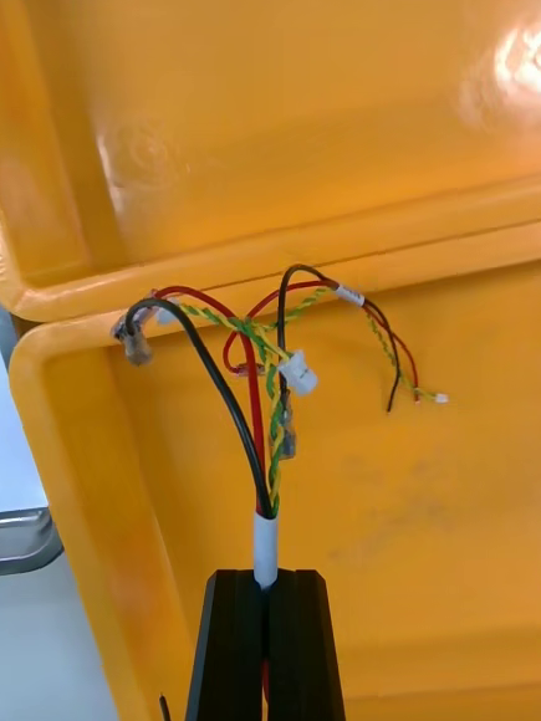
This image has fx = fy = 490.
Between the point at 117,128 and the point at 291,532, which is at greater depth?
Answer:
It's the point at 291,532.
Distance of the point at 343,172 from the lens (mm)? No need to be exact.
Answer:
Looks like 250 mm.
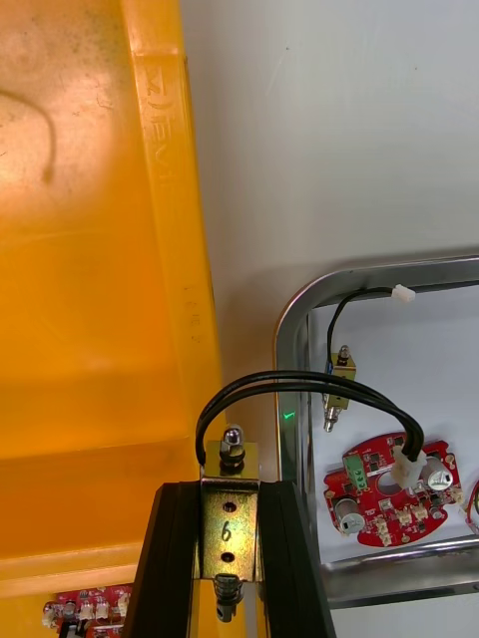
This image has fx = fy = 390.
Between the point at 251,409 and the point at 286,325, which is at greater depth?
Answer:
It's the point at 251,409.
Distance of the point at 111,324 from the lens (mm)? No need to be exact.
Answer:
Looks like 215 mm.
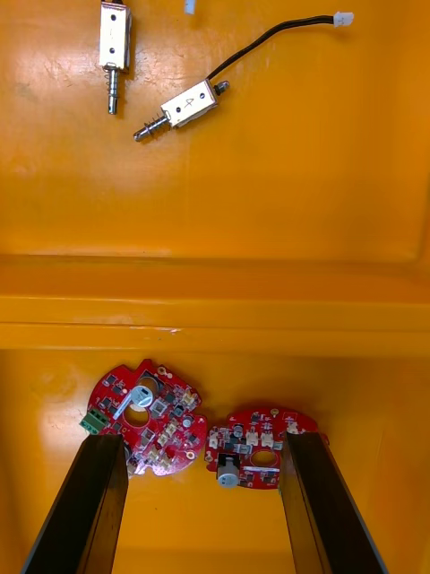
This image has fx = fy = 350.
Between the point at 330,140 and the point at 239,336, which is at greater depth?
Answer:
It's the point at 330,140.
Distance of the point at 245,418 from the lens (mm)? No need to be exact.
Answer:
Looks like 255 mm.
